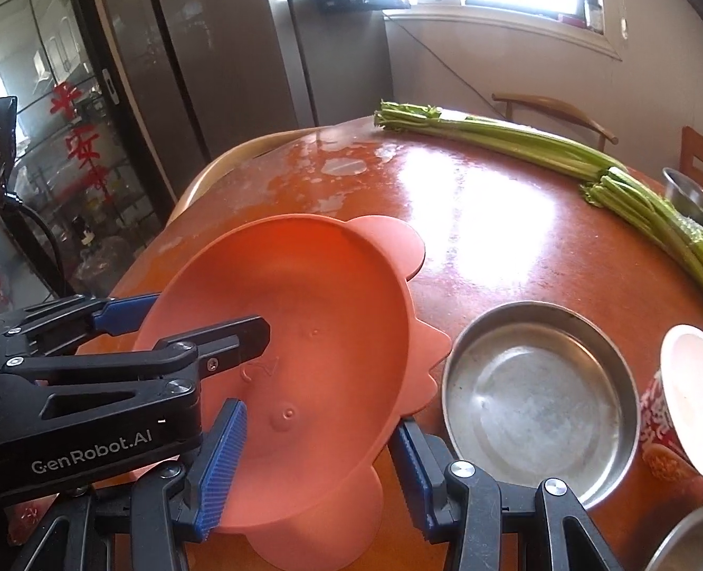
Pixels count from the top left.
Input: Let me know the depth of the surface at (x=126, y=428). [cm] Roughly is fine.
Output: 6 centimetres.
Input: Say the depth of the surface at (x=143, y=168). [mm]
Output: 1378 millimetres.
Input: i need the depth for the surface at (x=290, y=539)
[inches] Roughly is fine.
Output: 3 inches.
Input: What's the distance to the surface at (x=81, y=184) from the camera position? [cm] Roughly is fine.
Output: 106 centimetres.
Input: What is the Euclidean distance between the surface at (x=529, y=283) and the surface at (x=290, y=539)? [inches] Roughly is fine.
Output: 10 inches.
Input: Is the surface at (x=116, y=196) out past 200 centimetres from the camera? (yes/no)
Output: No.
